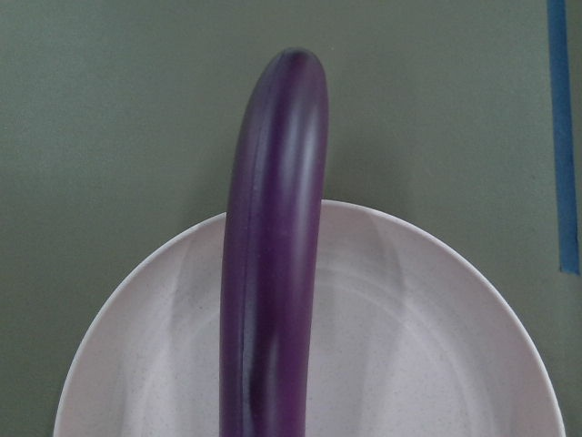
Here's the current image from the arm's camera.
Need depth of the spot at pixel (416, 146) from the camera. 9.6 in.
What distance is the spot at pixel (511, 249) from the camera at? Close to 8.9 in.
How far back from the lens is the spot at pixel (493, 201)? Roughly 9.2 in.
